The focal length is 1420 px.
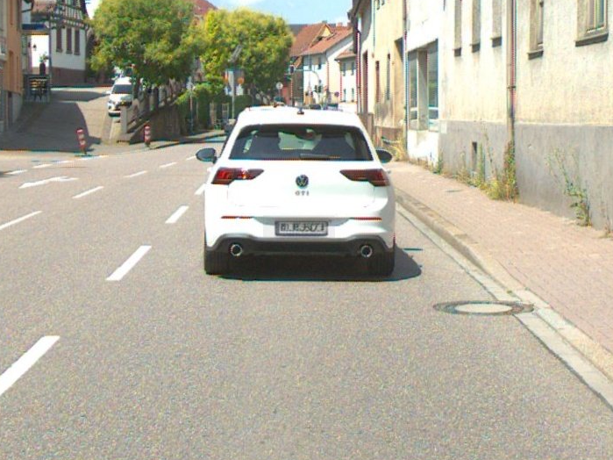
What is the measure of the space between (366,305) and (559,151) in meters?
5.14

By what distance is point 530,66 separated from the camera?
739 inches

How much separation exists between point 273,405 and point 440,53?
864 inches

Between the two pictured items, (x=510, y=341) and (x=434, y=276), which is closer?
(x=510, y=341)

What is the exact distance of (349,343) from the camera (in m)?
9.19

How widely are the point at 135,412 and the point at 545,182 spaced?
456 inches

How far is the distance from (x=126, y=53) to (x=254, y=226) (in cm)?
5480

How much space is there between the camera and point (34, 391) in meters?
7.73

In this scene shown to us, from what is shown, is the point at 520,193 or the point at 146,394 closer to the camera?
the point at 146,394

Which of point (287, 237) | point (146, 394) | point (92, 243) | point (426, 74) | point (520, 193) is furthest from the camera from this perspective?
point (426, 74)

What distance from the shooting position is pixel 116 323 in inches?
398

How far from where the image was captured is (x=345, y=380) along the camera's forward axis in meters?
8.02

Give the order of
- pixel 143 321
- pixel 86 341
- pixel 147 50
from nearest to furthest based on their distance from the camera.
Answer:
pixel 86 341 < pixel 143 321 < pixel 147 50

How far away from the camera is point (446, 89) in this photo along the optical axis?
27863 millimetres

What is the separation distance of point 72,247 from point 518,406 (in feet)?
27.9

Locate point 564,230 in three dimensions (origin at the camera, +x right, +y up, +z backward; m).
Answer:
(2.80, -0.01, -15.39)

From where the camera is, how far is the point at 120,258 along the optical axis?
14.2m

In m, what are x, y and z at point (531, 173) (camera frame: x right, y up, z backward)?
(3.02, 0.72, -18.86)

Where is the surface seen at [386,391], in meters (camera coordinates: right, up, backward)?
(0.43, -0.83, -7.74)

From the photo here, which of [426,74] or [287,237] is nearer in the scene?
[287,237]

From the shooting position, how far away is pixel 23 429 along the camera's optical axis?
6791 mm

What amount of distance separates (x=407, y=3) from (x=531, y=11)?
16.4 m

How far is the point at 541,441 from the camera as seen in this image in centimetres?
670
